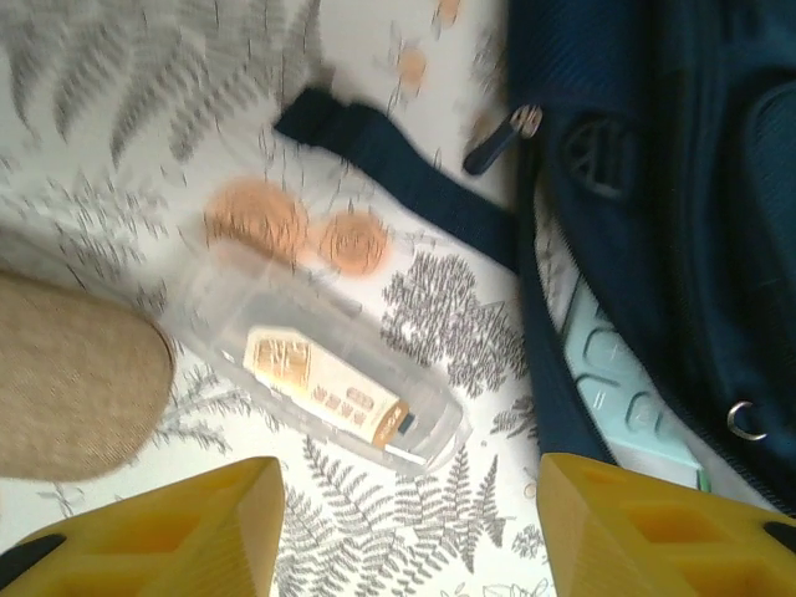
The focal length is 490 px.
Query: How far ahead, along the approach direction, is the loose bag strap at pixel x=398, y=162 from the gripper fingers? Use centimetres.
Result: Around 14 cm forward.
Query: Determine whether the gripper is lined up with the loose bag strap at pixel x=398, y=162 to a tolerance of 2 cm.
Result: No.
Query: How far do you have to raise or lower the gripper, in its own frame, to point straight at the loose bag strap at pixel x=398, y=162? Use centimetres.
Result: The gripper should go 3 cm up.
